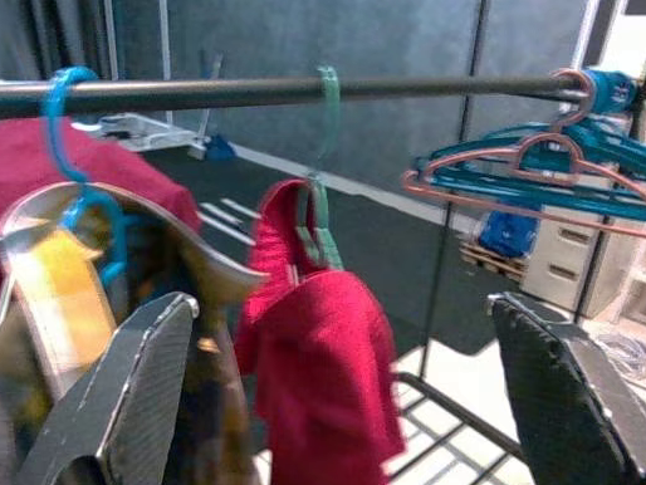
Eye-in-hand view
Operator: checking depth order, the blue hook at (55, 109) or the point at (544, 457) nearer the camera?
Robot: The point at (544, 457).
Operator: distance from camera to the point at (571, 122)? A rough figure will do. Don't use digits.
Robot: Fifty-nine centimetres.
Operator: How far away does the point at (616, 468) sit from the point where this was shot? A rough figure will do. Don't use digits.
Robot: Seven centimetres.
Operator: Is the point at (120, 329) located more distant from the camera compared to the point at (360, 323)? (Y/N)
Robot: N.
